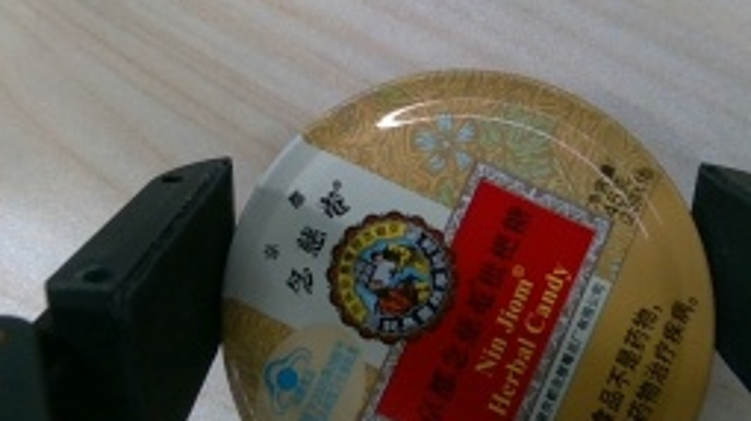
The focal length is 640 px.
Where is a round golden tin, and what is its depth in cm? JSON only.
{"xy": [469, 304], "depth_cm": 7.7}
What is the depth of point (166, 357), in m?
0.069
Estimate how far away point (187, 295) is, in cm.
7.4
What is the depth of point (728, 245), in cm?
8.3
